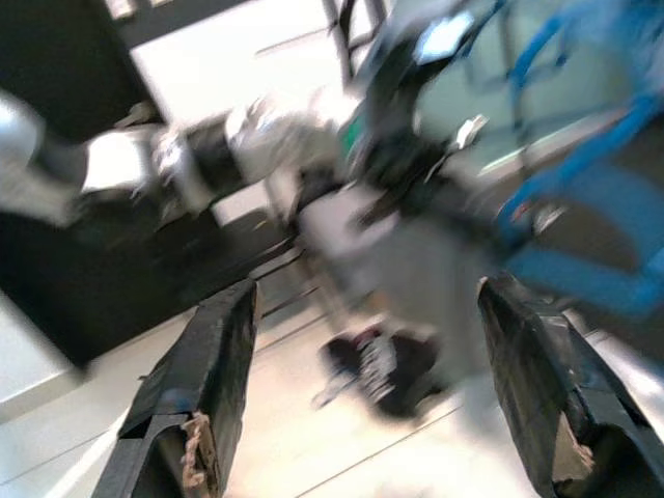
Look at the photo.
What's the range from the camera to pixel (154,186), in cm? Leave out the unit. 34
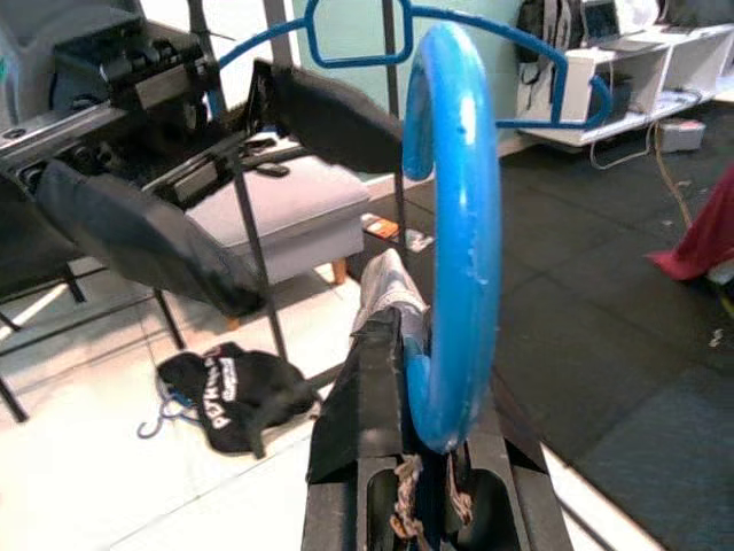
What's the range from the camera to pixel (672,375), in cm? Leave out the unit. 102
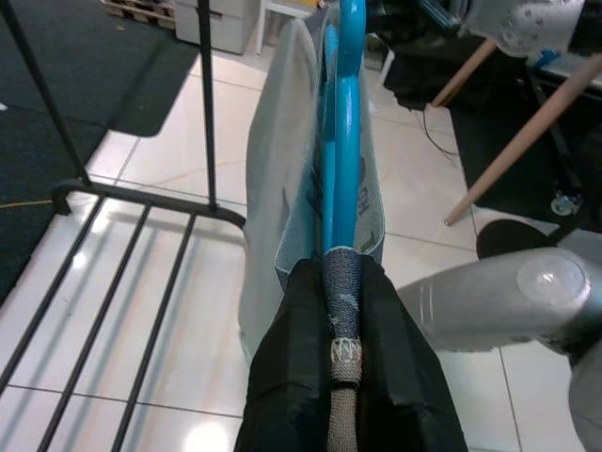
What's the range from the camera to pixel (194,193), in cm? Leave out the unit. 106
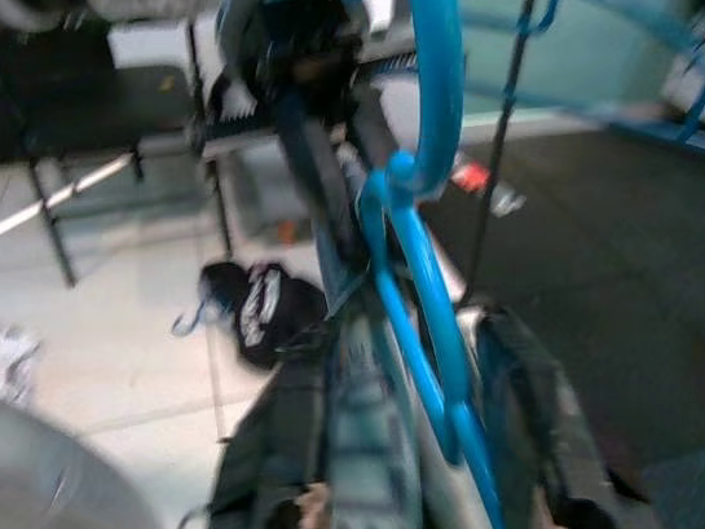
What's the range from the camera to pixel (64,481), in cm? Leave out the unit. 40
